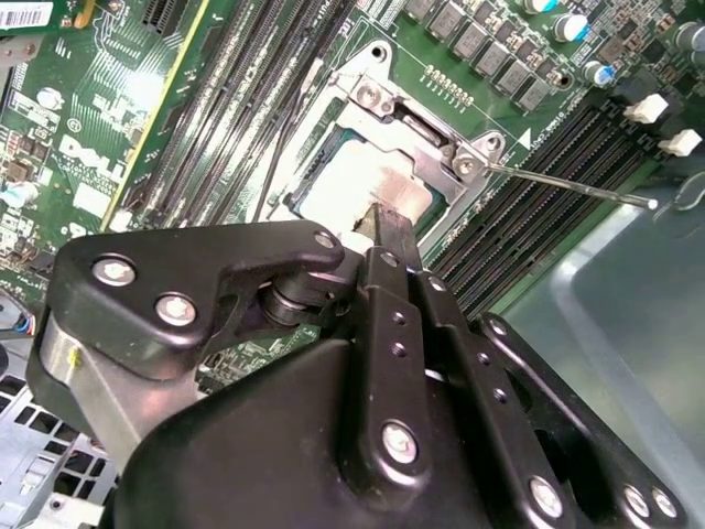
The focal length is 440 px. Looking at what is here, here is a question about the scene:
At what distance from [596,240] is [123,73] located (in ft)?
0.67

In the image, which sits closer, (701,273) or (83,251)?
(83,251)

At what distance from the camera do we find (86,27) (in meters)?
0.15

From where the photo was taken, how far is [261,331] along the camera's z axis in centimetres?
10.9

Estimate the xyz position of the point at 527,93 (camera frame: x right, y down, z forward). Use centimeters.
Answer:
(6.4, -6.1, 15.8)

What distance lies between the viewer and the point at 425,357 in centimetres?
10.8

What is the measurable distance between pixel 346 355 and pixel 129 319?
0.04 m

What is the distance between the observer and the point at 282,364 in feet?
0.26

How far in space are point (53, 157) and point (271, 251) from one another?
13.5 cm

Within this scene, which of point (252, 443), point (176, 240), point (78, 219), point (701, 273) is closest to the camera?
point (252, 443)

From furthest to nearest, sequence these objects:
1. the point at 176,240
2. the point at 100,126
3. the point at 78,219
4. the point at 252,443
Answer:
the point at 78,219 > the point at 100,126 > the point at 176,240 > the point at 252,443

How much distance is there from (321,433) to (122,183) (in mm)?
120

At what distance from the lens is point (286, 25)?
0.15 metres

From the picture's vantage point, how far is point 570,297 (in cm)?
19.0

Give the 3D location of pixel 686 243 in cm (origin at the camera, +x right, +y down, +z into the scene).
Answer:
(12.2, -0.7, 15.7)

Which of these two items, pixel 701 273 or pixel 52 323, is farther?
pixel 701 273

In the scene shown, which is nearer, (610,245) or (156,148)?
(156,148)

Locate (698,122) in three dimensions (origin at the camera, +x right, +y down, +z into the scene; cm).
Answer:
(13.6, -5.4, 16.9)

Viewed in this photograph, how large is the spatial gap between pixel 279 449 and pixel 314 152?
0.424ft

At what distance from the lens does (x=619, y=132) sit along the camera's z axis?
0.546ft

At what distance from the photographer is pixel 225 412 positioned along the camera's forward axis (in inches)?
2.53

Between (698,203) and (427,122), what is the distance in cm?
10.5

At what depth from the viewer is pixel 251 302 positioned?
0.11m
